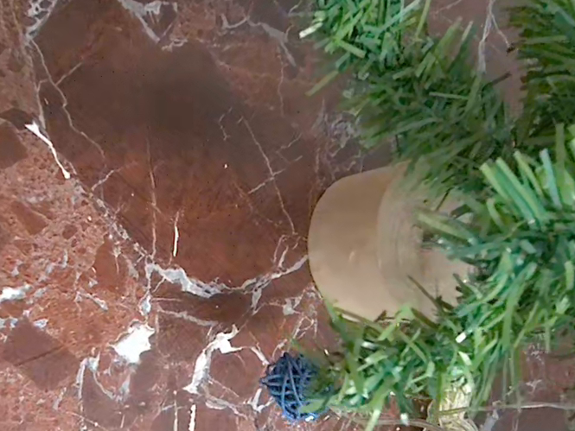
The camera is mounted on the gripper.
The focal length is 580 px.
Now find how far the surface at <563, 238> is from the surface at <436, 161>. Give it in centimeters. About 6.4 cm
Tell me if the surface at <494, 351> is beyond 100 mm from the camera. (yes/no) Yes
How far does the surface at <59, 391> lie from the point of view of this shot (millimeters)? About 233 mm
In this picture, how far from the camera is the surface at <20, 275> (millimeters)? About 229 mm
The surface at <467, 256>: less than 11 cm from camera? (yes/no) No
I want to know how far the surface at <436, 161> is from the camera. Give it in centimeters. About 22.5 cm
